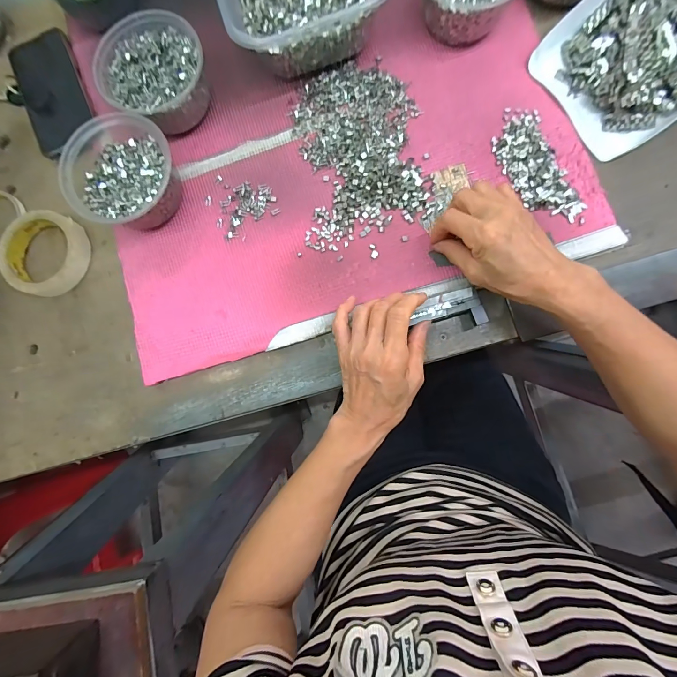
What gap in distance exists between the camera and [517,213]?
290mm

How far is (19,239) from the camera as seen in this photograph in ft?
1.348

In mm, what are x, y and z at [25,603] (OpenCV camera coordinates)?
(-390, 330, 428)

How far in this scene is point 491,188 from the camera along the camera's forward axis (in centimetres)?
31.8

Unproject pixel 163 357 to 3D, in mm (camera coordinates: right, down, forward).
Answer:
(-193, 20, 379)

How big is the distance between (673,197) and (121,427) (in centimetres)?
65.0

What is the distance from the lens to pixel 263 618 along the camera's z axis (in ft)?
0.922

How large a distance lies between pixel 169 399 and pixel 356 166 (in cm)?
33.0

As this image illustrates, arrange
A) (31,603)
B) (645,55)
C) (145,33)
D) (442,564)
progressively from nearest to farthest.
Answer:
1. (442,564)
2. (645,55)
3. (145,33)
4. (31,603)

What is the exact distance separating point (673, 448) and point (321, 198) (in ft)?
1.310

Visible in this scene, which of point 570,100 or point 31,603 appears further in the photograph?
point 31,603

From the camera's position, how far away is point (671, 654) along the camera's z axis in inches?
7.38

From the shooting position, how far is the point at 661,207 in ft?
1.191

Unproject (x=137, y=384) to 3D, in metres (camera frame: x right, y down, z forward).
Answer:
(-0.228, 0.052, 0.390)

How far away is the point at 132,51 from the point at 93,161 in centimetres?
12.9

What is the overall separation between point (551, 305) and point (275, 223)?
0.943 ft

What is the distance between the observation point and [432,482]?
425 mm

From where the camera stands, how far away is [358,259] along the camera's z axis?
375mm

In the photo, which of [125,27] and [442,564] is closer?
[442,564]

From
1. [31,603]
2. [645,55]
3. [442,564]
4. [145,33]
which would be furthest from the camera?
[31,603]

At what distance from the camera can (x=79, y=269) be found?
0.409 m

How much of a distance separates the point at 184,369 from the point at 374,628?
291mm
